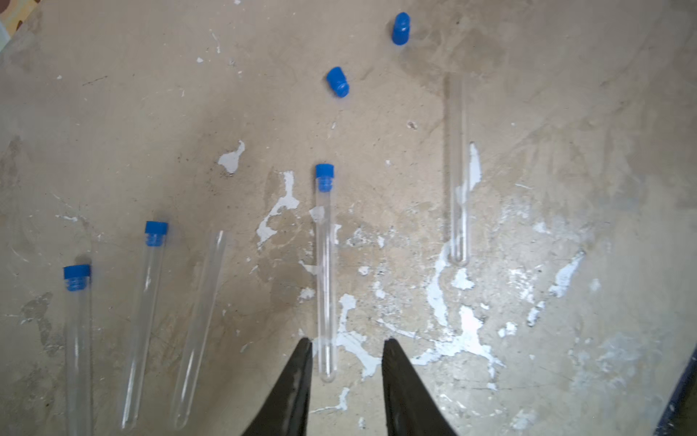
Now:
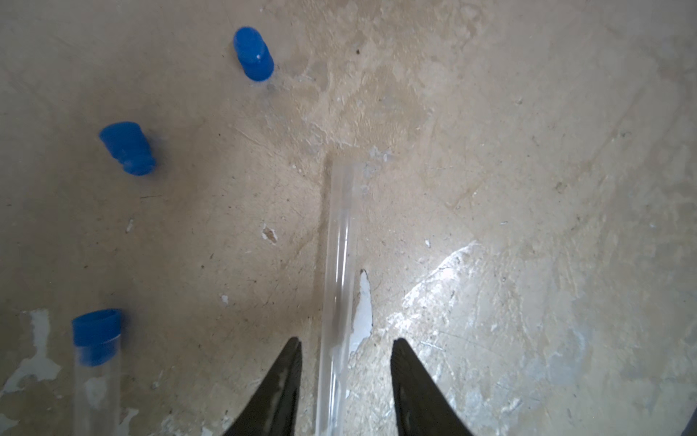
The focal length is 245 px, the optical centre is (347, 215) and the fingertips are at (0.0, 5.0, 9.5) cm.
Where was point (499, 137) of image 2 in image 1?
[555, 59]
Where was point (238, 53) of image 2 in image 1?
[396, 27]
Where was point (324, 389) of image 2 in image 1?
[454, 213]
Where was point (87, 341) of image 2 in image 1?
[322, 174]
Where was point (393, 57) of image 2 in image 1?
[480, 23]
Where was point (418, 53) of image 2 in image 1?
[495, 19]
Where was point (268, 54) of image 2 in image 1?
[409, 28]
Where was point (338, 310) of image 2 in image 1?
[460, 166]
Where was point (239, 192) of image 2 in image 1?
[393, 103]
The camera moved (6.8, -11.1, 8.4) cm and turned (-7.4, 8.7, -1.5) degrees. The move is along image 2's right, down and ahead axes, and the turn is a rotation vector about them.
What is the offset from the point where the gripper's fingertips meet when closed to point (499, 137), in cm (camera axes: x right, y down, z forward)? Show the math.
Same point in image 1: (555, 59)
Lens distortion: small, but non-square pixels can throw off triangulation
Depth ≈ 13.7 cm
Right of the camera ≈ 8.5 cm
Down from the camera ≈ -4.1 cm
Offset = (right, down, depth) − fingertips = (8.5, -4.1, 13.7) − (0.0, 5.0, 9.5) = (8.5, -9.1, 4.2) cm
Between the fingers? no
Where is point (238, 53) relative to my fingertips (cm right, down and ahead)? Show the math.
Same point in image 1: (396, 27)
Lens distortion: small
Corrected for the turn = (396, 27) rotated by (7.4, -8.7, 1.5) degrees = (367, -23)
Disparity in x = 367 − 238 = 129 px
Pixels from centre = 367 − 347 = 20 px
Depth = (focal length × move right − pixels from centre × move ahead) ÷ disparity = (245 × 6.8 − 20 × 8.4) ÷ 129 = (1666 − 168) ÷ 129 = 1498 ÷ 129 = 11.6 cm
Right of the camera ≈ -5.2 cm
Down from the camera ≈ -7.2 cm
Offset = (right, down, depth) − fingertips = (-5.2, -7.2, 11.6) − (0.0, 5.0, 9.5) = (-5.2, -12.2, 2.1) cm
Between the fingers? no
